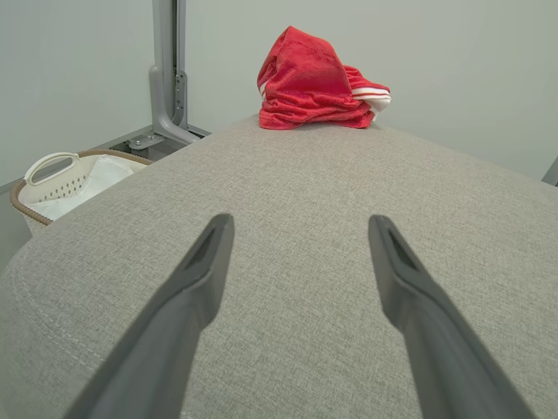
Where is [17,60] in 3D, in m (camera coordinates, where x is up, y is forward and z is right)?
(0.273, 0.608, -0.479)

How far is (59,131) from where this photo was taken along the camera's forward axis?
2.430 feet

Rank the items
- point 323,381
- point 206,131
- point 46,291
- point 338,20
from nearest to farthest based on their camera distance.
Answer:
1. point 323,381
2. point 46,291
3. point 338,20
4. point 206,131

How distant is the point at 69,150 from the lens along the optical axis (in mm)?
780

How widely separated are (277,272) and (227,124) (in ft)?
2.683

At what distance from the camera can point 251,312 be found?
22.1 cm

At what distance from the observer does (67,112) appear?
73.9 centimetres

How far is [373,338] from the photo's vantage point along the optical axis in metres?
0.213

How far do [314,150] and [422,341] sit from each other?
0.345 metres

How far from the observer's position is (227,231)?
0.317ft

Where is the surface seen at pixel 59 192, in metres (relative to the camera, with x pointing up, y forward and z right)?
(0.034, 0.687, -0.445)

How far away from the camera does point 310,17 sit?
29.71 inches

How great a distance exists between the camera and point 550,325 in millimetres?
230

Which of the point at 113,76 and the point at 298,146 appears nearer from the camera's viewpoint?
the point at 298,146

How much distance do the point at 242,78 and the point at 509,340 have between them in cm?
85.4

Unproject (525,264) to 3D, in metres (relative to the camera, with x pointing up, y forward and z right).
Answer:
(-0.048, 0.277, 0.213)

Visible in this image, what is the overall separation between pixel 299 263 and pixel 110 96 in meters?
0.774

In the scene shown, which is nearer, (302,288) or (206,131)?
(302,288)

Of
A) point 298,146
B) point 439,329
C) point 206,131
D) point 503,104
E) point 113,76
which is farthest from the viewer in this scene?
point 206,131

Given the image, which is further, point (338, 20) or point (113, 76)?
point (113, 76)

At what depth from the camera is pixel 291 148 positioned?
15.62 inches

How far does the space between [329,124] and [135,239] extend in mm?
317

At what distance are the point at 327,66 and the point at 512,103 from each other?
0.479 m
